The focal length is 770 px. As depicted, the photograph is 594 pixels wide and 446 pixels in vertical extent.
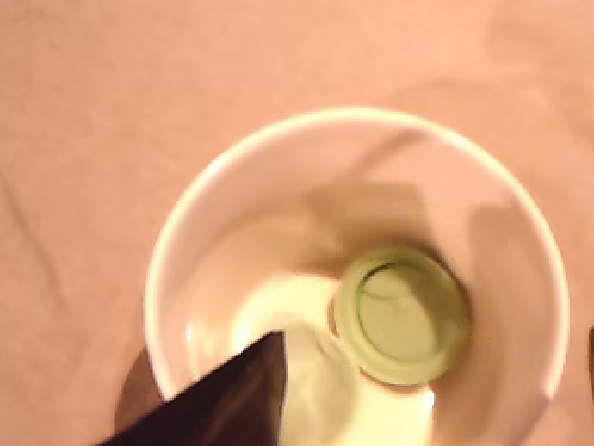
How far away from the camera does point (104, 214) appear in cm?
23.9

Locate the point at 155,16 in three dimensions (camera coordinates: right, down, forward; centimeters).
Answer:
(-4.7, -7.0, 26.7)

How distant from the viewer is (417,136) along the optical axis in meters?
0.165

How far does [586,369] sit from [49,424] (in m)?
0.148

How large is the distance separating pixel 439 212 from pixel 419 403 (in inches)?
2.40

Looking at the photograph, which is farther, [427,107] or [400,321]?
[427,107]

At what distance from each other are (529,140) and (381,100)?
5.1 cm

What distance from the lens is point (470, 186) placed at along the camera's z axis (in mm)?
166

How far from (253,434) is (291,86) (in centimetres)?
16.3

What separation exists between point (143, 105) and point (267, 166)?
0.098 meters

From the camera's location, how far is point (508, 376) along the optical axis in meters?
0.168

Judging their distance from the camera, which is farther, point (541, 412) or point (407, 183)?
point (407, 183)

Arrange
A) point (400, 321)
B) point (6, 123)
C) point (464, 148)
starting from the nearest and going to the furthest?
point (464, 148) < point (400, 321) < point (6, 123)

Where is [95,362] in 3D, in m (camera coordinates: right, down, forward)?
(-0.053, 0.037, 0.222)

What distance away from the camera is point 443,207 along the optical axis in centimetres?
17.8

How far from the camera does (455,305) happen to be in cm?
20.9

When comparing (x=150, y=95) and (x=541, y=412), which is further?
(x=150, y=95)

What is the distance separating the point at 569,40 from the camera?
0.876 ft

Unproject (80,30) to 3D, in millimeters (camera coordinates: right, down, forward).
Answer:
(-70, -63, 264)

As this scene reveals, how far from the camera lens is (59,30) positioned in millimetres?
264

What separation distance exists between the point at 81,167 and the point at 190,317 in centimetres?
9.6

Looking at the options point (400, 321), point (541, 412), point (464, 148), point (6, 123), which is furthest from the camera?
point (6, 123)

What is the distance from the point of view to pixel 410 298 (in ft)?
0.698
